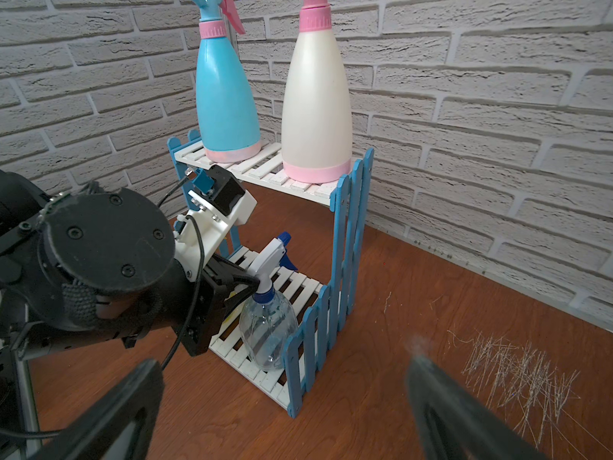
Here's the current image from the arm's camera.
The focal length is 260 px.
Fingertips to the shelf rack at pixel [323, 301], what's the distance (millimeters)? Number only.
255
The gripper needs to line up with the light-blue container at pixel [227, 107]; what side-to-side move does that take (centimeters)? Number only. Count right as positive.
-8.0
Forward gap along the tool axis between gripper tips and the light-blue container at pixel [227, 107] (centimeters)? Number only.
29.9
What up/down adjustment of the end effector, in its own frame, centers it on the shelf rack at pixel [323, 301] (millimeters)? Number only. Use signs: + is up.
-148
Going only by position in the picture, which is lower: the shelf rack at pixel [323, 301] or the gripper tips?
the gripper tips
